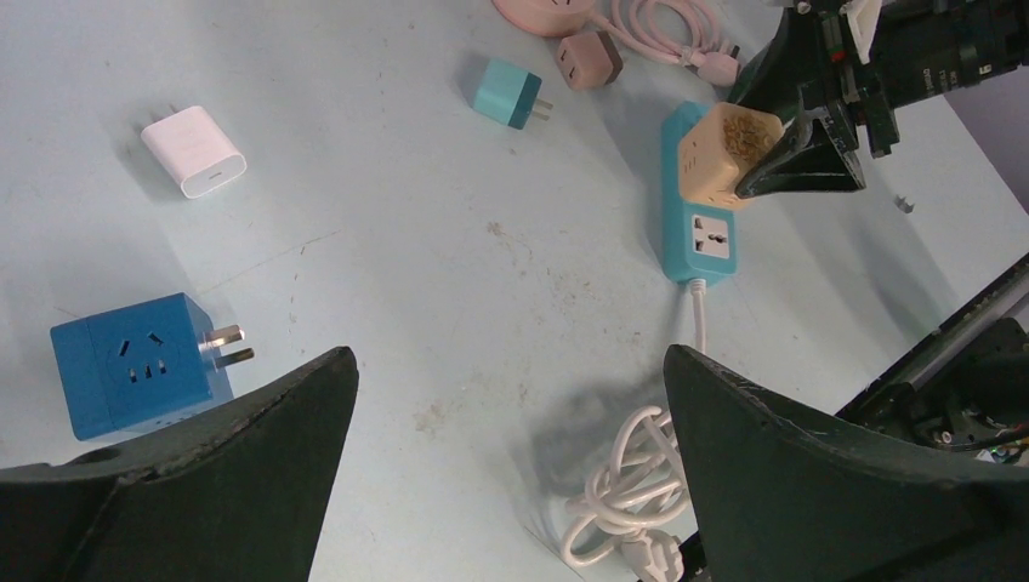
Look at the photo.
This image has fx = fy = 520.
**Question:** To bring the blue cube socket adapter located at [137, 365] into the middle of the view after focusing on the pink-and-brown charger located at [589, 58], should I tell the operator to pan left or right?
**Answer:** left

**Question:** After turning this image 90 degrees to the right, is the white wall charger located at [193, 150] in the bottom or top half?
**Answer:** top

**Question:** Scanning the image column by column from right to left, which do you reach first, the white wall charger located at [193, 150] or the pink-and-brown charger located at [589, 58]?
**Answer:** the pink-and-brown charger

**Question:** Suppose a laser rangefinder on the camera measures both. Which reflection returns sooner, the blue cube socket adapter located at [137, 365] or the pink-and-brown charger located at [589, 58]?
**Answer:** the blue cube socket adapter

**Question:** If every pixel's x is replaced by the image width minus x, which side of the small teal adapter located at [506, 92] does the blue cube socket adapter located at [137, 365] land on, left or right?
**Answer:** right

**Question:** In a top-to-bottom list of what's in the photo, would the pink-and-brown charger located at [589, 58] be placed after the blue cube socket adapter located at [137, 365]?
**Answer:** no

